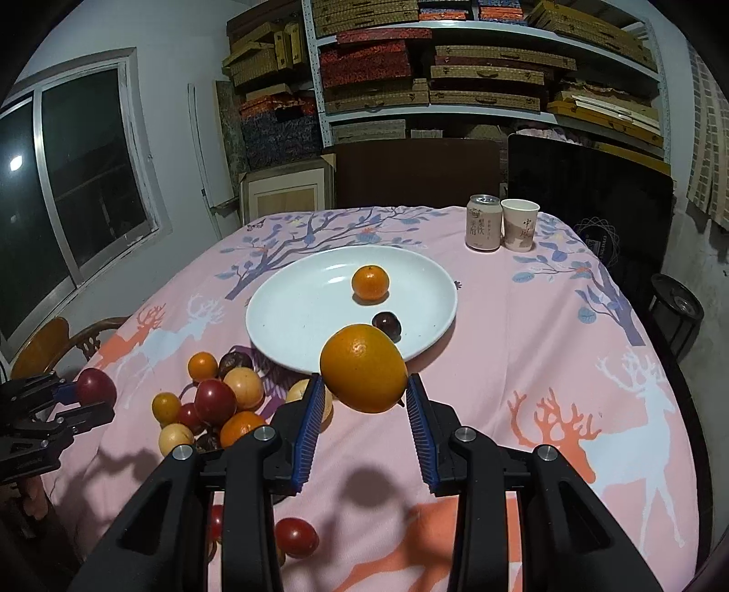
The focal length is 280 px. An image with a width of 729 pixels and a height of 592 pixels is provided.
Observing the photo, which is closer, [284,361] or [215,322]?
[284,361]

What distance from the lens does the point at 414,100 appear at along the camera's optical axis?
1.033m

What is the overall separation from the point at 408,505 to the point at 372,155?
141.8 centimetres

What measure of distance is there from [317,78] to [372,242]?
1.221 m

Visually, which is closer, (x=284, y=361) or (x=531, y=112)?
(x=284, y=361)

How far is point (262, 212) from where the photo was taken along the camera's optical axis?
150.6cm

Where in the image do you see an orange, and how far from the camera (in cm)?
(364, 368), 10.9 cm

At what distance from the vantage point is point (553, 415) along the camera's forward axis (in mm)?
201

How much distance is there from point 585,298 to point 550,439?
22.4 centimetres

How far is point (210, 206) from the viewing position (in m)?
1.392

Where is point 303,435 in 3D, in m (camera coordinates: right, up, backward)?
(-0.019, -0.037, -0.075)

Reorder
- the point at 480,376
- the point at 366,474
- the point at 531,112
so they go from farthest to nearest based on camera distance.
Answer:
the point at 531,112, the point at 480,376, the point at 366,474

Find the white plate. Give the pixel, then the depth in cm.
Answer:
(295, 314), 35.9 cm

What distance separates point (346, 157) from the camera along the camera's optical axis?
4.218 ft

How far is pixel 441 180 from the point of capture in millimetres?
1209

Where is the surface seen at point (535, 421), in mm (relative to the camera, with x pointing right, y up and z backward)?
(149, -98, -202)

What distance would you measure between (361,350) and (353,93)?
1.455 metres

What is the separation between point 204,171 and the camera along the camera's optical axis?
4.202 feet

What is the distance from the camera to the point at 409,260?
15.78 inches
